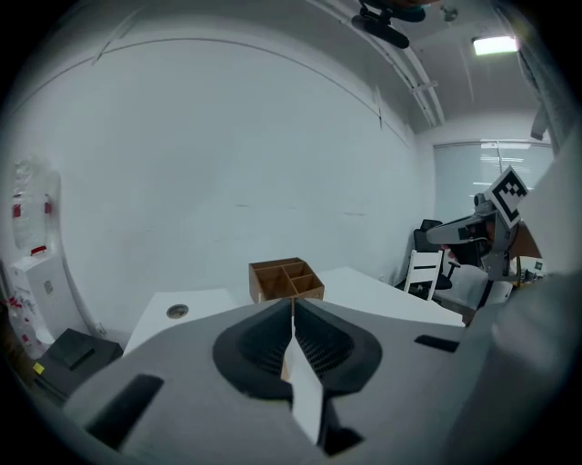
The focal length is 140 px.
For the spot at <389, 168> and the spot at <248, 108>, whose distance to the camera is larger? The spot at <389, 168>
How far is the spot at <334, 200> from me, looking through this camera? 0.894 metres
For the spot at <416, 192> and the spot at <308, 176>, whose distance to the camera is larger? The spot at <416, 192>
In this picture, how far from the camera is the spot at <210, 254>? 0.594 metres
